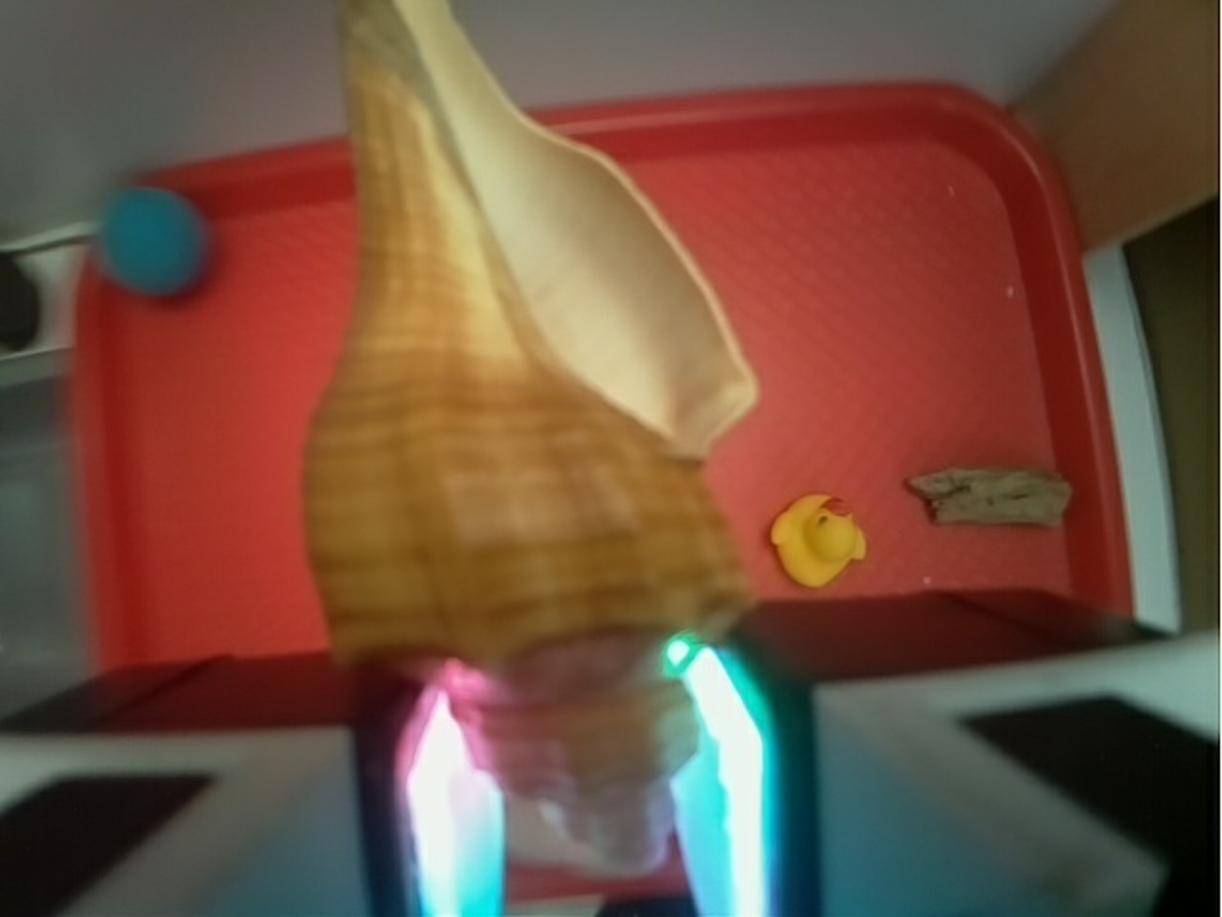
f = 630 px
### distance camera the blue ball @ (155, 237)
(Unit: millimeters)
221 mm

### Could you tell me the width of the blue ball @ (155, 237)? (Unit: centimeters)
3.8 cm

